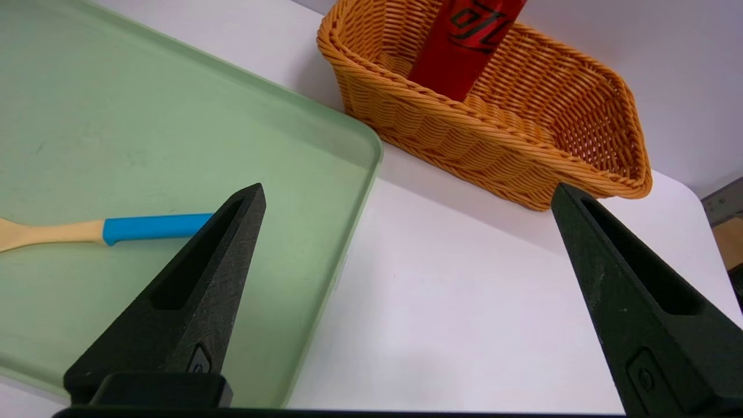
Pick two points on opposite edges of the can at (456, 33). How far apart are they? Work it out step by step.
Real span ≈ 5.3 cm
Edges: (433, 21), (492, 53)
Span in pixels = √((492 − 433)² + (53 − 21)²) = 67 px
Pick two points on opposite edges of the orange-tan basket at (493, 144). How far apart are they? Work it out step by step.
Real span ≈ 29.2 cm
Edges: (323, 19), (652, 179)
Span in pixels = √((652 − 323)² + (179 − 19)²) = 366 px
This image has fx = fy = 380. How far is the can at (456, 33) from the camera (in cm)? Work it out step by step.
Depth = focal length × real span ÷ span in pixels = 380 × 5.3 ÷ 67 = 30.1 cm
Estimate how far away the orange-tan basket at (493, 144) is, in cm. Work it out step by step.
Depth = focal length × real span ÷ span in pixels = 380 × 29.2 ÷ 366 = 30.3 cm
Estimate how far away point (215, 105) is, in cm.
32.2
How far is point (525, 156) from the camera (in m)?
0.292
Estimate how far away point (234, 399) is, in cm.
20.9
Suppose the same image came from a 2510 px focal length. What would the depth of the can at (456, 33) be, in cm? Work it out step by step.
Depth = focal length × real span ÷ span in pixels = 2510 × 5.3 ÷ 67 = 198.6 cm
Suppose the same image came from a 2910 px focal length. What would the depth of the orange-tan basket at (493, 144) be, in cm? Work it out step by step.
Depth = focal length × real span ÷ span in pixels = 2910 × 29.2 ÷ 366 = 232.2 cm
